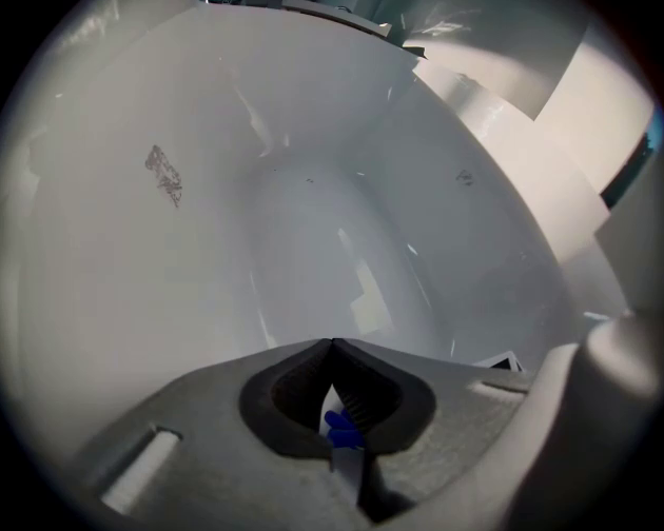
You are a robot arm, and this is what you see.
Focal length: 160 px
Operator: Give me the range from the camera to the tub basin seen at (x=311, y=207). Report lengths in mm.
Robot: 405 mm
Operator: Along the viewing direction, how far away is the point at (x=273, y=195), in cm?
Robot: 39.4 cm
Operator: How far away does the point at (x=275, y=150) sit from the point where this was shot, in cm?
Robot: 41.1 cm
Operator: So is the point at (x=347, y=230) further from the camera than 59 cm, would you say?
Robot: nope
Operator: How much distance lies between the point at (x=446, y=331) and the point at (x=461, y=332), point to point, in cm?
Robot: 3.4 cm
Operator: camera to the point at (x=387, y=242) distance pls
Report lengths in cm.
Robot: 39.7 cm
